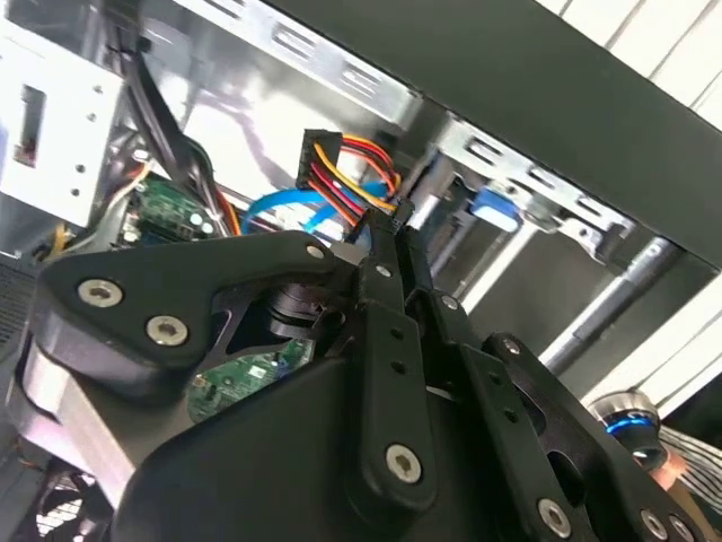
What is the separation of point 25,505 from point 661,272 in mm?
428

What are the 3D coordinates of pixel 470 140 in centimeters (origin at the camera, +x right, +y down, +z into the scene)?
(3.7, -4.2, 14.6)

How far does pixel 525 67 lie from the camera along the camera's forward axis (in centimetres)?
13.1

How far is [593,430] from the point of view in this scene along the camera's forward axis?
96 mm

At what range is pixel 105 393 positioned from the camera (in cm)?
6.6

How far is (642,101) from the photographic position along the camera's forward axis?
0.135 metres

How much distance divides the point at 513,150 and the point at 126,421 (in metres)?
0.133

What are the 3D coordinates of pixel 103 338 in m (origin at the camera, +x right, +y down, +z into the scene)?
(-0.036, 0.010, 0.063)

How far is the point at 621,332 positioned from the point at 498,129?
0.332 feet

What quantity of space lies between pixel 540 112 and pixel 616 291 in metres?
0.084

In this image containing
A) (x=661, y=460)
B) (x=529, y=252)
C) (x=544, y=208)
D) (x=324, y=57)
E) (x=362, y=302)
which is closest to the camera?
(x=362, y=302)

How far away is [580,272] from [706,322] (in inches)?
11.18

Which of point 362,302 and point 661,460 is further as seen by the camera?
point 661,460

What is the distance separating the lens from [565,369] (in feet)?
0.625

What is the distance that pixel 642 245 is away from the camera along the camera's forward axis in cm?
16.5

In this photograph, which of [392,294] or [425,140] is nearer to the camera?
[392,294]

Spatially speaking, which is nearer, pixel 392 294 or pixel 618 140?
pixel 392 294

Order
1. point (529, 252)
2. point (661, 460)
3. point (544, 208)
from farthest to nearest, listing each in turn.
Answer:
point (661, 460)
point (529, 252)
point (544, 208)

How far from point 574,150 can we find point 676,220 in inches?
1.89

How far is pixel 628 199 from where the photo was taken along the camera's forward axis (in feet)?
0.496

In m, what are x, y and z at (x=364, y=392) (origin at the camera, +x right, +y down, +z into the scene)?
(0.001, 0.020, 0.072)

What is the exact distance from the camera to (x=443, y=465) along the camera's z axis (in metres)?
0.075

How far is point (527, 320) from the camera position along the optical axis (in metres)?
0.236
